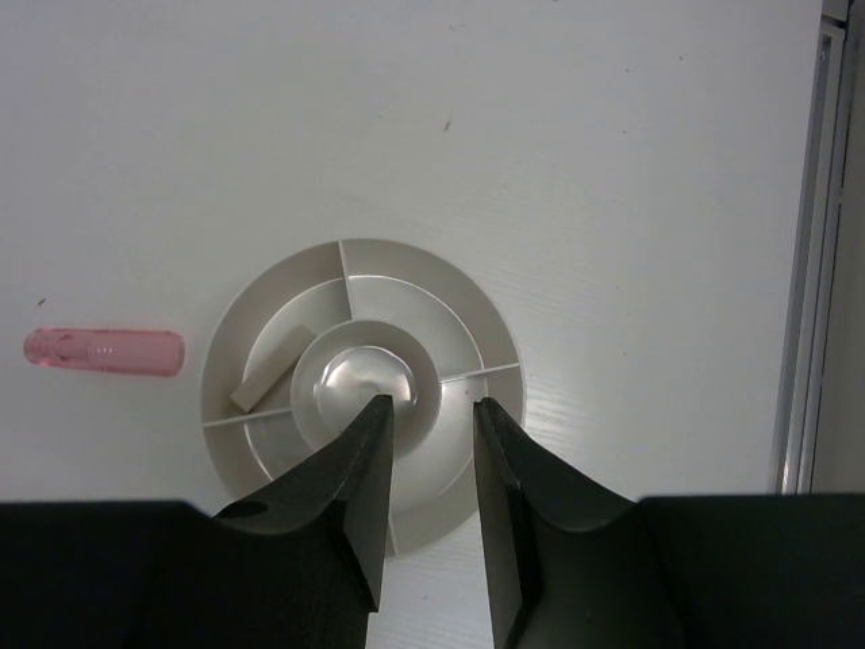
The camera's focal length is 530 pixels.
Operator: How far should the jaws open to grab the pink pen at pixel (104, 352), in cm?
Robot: 2.5 centimetres
